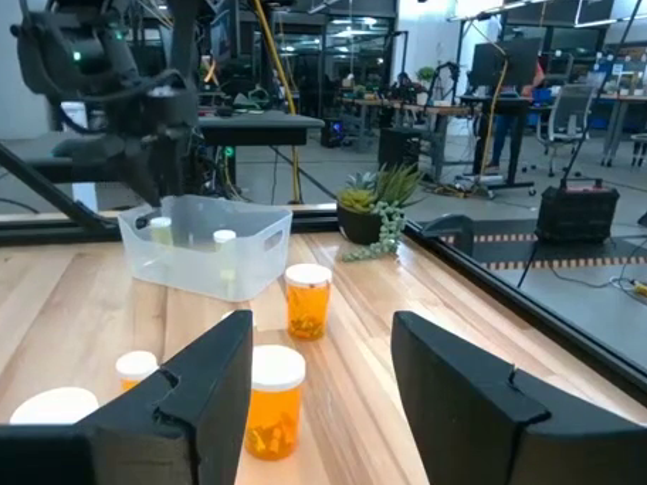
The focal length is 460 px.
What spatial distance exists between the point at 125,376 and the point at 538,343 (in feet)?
1.292

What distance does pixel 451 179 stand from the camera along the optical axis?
14.860ft

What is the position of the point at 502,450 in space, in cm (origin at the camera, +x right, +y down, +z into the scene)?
(2.4, 2.9, 6.4)

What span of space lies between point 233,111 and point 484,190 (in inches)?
133.44

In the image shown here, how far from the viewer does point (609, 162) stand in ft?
15.738

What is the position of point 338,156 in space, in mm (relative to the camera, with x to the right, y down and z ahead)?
(144, -898, 4847)

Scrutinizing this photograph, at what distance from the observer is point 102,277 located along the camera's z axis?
0.566 meters

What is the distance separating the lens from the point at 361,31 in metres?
4.842

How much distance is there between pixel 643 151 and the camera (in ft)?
15.807

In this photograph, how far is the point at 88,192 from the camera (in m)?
1.015

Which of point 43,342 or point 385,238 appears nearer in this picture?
point 43,342

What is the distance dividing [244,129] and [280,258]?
63.7cm

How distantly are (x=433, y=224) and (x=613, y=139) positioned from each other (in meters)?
4.873

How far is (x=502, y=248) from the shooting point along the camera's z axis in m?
3.220

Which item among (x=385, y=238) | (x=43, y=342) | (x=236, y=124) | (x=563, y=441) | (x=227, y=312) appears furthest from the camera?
(x=236, y=124)

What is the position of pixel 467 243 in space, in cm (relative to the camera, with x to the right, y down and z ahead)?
(23.4, 0.1, 77.4)

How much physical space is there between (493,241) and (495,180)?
3.817 feet

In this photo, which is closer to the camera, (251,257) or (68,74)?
(68,74)

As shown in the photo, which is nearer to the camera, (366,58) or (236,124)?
(236,124)

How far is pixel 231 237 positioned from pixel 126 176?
0.454 ft

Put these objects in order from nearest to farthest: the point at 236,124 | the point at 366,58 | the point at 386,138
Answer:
the point at 236,124
the point at 386,138
the point at 366,58

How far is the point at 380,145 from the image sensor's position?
4545 mm

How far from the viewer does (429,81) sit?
4564 mm
